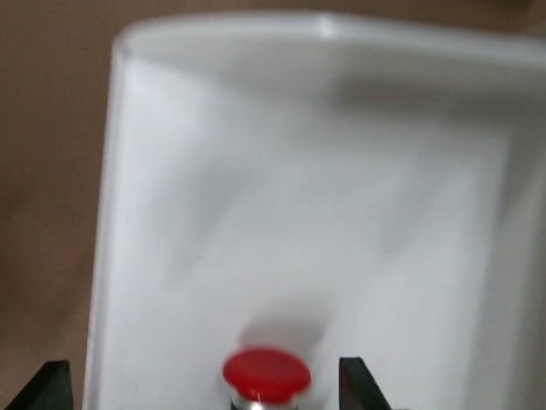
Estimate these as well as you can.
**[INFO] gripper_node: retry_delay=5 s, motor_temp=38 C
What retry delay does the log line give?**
5 s

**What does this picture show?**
It shows a white open container on a brown surface, with a red-topped object at the bottom of the view between two dark gripper fingers.

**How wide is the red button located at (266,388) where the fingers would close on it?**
3.1 centimeters.

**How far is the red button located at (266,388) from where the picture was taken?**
23.9 centimeters.

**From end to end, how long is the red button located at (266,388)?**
4.7 centimeters.

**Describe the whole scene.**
A slightly blurry view looks down into a white, smooth-sided container resting on a brown surface. An object with a rounded red top and a shiny silvery part below it is in the container near the bottom edge of the picture. Dark gripper tips show on either side of it.

